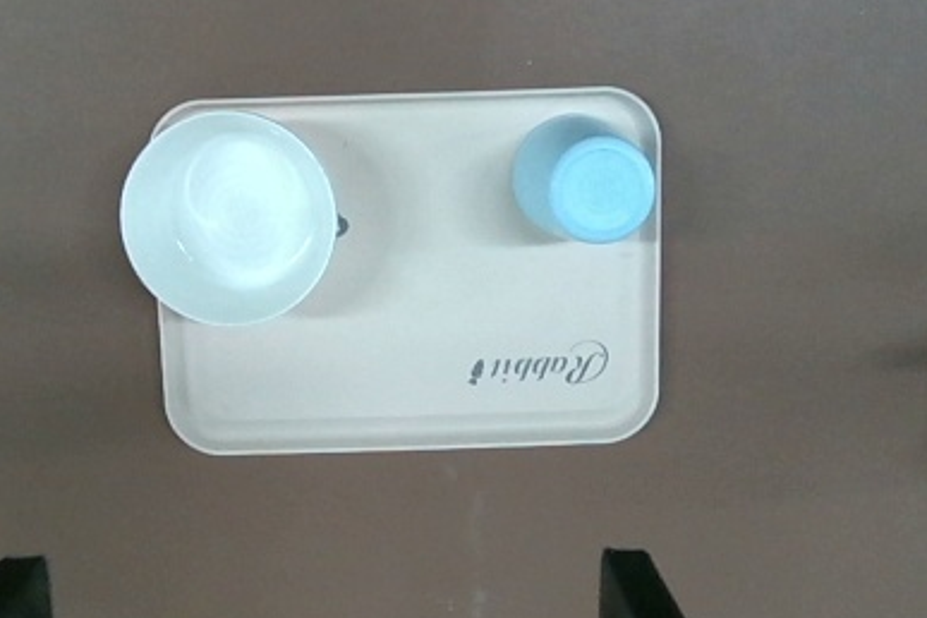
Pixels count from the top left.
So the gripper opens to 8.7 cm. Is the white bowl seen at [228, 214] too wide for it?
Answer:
yes
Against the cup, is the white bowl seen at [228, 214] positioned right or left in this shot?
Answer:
left
